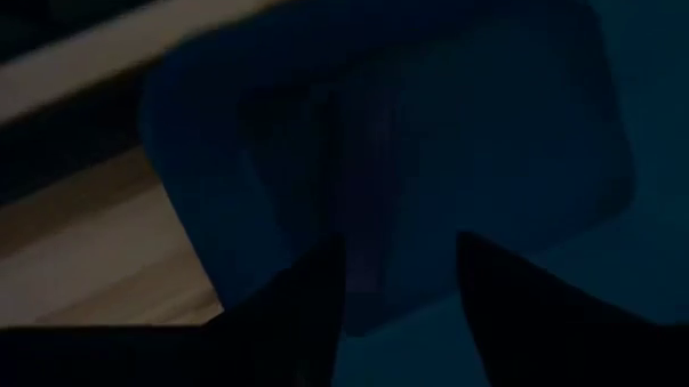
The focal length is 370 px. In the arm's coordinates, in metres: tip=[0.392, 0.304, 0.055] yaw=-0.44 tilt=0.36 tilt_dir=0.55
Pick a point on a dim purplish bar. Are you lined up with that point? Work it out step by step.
Dim purplish bar: pixel (367, 223)
Where the gripper would land: (368, 225)
Gap right in the picture ≈ 0.000 m
Gap up in the picture ≈ 0.001 m
Picture right, in the arm's axes = (cos(yaw), sin(yaw)) = (cos(-0.44), sin(-0.44)) = (0.905, -0.426)
Picture up, in the arm's axes = (-sin(yaw), cos(yaw)) = (0.426, 0.905)
Move = gap right × picture right + gap up × picture up = 0.000 × (0.905, -0.426) + 0.001 × (0.426, 0.905) = (0.000, 0.001) m
New position = tip + move = (0.392, 0.304) + (0.000, 0.001) = (0.392, 0.305) m
Length of the move = √(0.000² + 0.001²) = 0.001 m
Lined up (within 0.02 m)? 0.001 < 0.02, so yes
